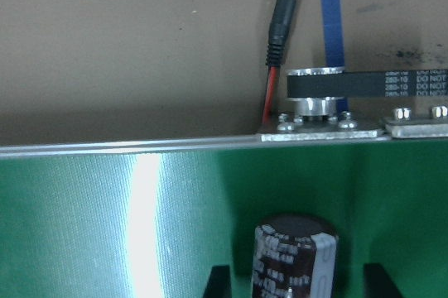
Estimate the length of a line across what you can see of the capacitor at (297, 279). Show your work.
Real span ~ 3.0 cm
Edges: (252, 276), (332, 282)
Span in pixels = sqrt((332 - 252)**2 + (282 - 276)**2) = 80 px
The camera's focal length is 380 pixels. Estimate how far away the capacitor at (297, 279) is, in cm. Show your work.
Distance from the camera = focal length * real span / span in pixels = 380 * 3.0 / 80 = 14.2 cm
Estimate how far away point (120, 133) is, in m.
0.22
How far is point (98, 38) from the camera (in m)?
0.21
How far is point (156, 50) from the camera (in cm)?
21.2
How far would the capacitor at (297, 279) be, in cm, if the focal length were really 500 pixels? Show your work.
Distance from the camera = focal length * real span / span in pixels = 500 * 3.0 / 80 = 18.8 cm
